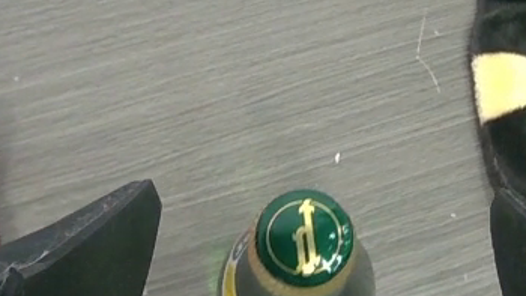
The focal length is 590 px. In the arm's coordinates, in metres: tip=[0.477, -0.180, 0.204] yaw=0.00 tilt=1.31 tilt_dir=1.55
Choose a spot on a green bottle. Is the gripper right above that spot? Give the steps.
Green bottle: at (296, 286)
Spot straight below the gripper: (323, 199)
Gap right in the image: about -0.006 m
Gap up in the image: about -0.021 m
Image right, in the arm's axes = (cos(yaw), sin(yaw)) = (cos(0.00), sin(0.00)) = (1.000, 0.000)
Image up, in the arm's axes = (-sin(yaw), cos(yaw)) = (0.000, 1.000)
Move = gap right * image right + gap up * image up = -0.006 * (1.000, 0.000) + (-0.021) * (0.000, 1.000) = (-0.006, -0.021) m
Goal = tip + move = (0.477, -0.180) + (-0.006, -0.021) = (0.471, -0.201) m
Length of the move = sqrt((-0.006)^2 + (-0.021)^2) = 0.022 m
Lined up (within 0.02 m)? 0.022 >= 0.02, so no
